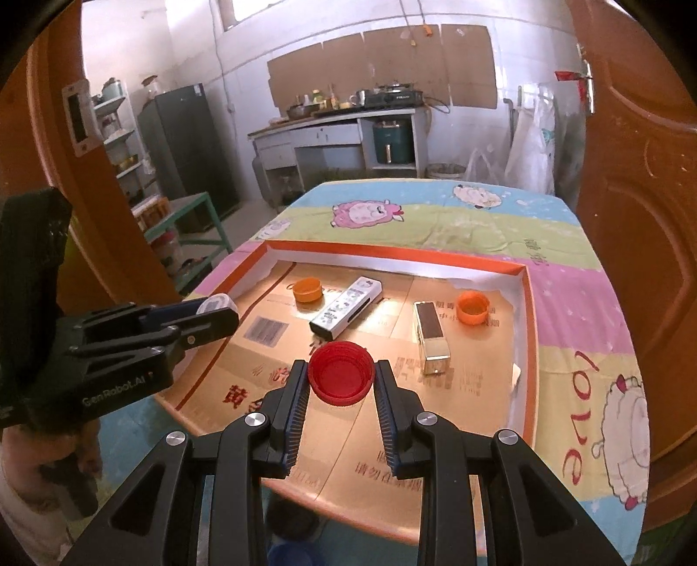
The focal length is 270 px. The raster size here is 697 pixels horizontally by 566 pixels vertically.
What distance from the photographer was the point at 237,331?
0.833 feet

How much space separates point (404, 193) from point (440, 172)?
4.577 ft

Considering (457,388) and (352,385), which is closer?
(352,385)

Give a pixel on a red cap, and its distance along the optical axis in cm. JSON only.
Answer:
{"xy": [340, 378], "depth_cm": 11.7}

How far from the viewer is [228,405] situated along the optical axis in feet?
0.643

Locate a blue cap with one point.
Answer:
(289, 555)

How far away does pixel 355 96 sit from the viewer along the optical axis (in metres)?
1.577

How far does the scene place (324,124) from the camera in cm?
142.4

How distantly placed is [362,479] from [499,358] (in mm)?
132

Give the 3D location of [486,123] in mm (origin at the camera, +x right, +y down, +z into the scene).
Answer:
(970, -1183, 1349)

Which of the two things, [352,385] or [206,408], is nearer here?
[352,385]

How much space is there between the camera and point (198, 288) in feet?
1.108

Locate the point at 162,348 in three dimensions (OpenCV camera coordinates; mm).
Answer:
(-87, 24, 106)

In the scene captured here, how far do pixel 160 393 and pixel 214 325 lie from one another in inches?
5.54

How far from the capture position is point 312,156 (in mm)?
1771

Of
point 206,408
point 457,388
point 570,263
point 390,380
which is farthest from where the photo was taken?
point 570,263

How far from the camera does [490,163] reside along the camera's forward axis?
3.289ft

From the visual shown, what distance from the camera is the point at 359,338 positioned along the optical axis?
220mm

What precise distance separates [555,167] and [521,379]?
1.418 metres
